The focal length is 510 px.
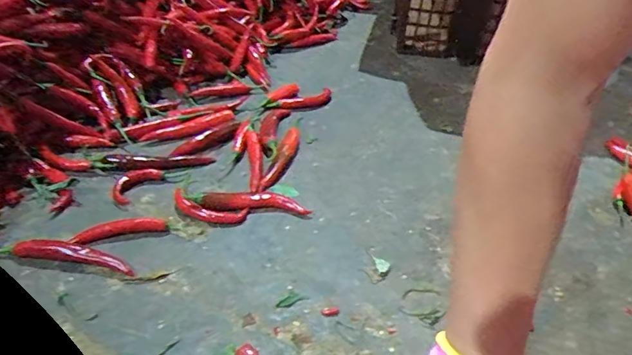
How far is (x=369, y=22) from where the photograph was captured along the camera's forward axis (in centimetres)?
124.4

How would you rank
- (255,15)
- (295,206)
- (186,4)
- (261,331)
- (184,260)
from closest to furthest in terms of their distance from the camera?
1. (261,331)
2. (184,260)
3. (295,206)
4. (186,4)
5. (255,15)

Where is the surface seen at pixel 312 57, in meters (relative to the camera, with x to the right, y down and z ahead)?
(-0.007, -0.249, 1.051)

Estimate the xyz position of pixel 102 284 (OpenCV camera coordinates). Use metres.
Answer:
(-0.233, 0.117, 0.553)

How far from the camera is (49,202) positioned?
650 millimetres

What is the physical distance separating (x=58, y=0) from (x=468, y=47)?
762 millimetres

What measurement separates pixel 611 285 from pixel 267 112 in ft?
1.785

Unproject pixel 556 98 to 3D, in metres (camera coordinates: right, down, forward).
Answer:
(0.132, -0.044, 0.280)

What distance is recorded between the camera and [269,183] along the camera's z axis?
695 millimetres

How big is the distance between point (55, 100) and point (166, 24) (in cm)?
22.7

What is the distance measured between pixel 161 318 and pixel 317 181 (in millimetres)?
284

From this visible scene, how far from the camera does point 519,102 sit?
284 millimetres

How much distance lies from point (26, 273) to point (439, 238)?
0.480 metres

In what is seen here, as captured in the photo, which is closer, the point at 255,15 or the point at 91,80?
the point at 91,80

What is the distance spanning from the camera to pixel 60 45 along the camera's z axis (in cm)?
77.0

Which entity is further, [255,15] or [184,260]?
[255,15]

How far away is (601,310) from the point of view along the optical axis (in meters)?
0.561

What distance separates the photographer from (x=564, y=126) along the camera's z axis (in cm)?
29.0

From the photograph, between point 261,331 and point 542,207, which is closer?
point 542,207

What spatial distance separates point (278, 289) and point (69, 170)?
1.164 ft

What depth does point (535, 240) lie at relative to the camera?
0.312 meters

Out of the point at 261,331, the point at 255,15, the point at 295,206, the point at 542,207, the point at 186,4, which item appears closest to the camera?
the point at 542,207

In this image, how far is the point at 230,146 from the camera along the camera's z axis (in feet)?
2.511
